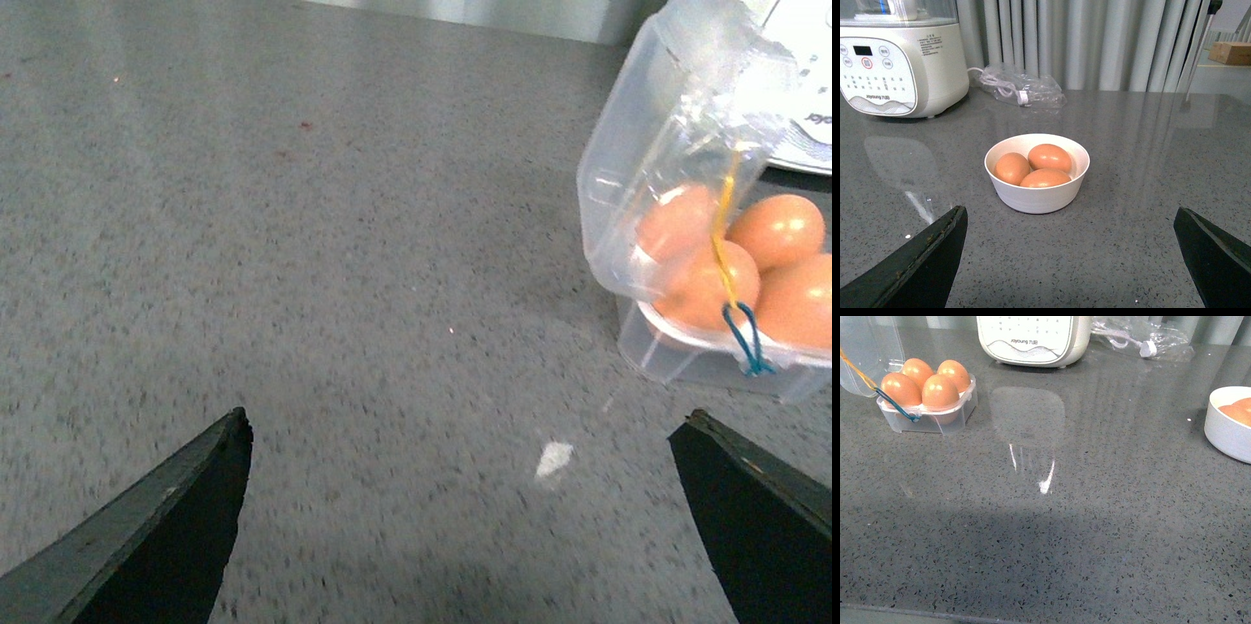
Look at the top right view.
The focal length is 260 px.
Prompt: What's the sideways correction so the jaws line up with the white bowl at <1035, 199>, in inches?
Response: 0.7 in to the left

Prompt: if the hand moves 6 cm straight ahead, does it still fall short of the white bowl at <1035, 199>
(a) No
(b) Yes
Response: b

